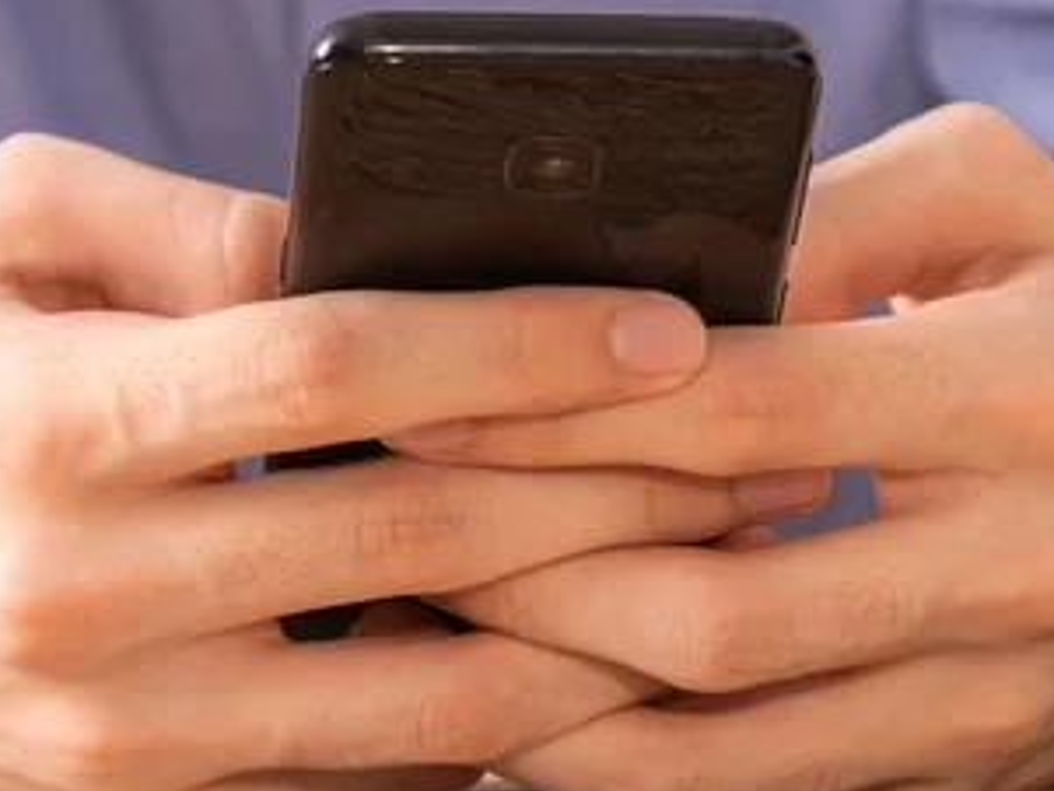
**Question:** For this image, is the point at (628, 393) less than 30 centimetres away from the camera? Reply YES or NO.
**Answer:** NO.

**Question:** camera to the dark smartphone at (548, 162) distance pls
In cm, please.
**Answer:** I'd estimate 51.6 centimetres.

**Question:** Depth estimate for the point at (183, 344), please. In cm, please.
**Answer:** Close to 53.8 centimetres.

**Question:** Work out how far the point at (225, 582) is from the camera's viewpoint. In cm, please.
**Answer:** 54.6 centimetres or so.

**Question:** the depth at the point at (733, 260)? In cm, please.
**Answer:** Roughly 54.6 centimetres from the viewpoint.

**Question:** Distance, the point at (225, 582) to the dark smartphone at (548, 162)? In cm, please.
**Answer:** Best guess: 8.1 centimetres.

